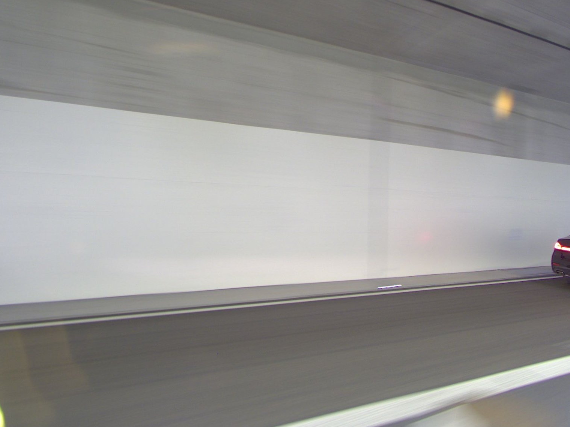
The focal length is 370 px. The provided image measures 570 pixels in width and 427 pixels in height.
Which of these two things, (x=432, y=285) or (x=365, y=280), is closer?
(x=432, y=285)

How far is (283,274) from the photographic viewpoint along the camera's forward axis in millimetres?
7412

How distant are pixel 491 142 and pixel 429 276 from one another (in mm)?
4107

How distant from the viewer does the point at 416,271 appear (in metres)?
8.70

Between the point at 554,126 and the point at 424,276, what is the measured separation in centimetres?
671

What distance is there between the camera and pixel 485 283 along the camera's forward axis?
790 centimetres

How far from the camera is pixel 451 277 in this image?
8.38 meters

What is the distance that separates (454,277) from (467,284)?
722mm

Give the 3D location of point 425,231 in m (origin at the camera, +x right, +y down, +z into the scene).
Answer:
(3.44, 0.42, 8.79)

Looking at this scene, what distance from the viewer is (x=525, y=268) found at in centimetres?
987

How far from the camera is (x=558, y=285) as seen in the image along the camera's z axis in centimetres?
762

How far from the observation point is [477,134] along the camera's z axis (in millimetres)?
9490

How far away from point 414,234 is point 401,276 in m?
1.03

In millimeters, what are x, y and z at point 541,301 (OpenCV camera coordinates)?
(4596, 1518, 6304)

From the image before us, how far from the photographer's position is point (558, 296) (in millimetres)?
6640

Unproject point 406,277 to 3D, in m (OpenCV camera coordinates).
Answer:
(2.86, 1.44, 8.49)

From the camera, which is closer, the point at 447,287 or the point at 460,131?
the point at 447,287

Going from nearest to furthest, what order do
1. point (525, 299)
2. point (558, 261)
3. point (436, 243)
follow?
point (525, 299), point (558, 261), point (436, 243)

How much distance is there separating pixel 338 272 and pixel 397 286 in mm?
1270

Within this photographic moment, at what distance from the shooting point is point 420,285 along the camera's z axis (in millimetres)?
7566

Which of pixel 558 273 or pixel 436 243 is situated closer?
pixel 558 273

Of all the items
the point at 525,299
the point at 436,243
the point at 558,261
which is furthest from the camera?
the point at 436,243

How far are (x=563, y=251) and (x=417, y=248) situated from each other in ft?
9.51
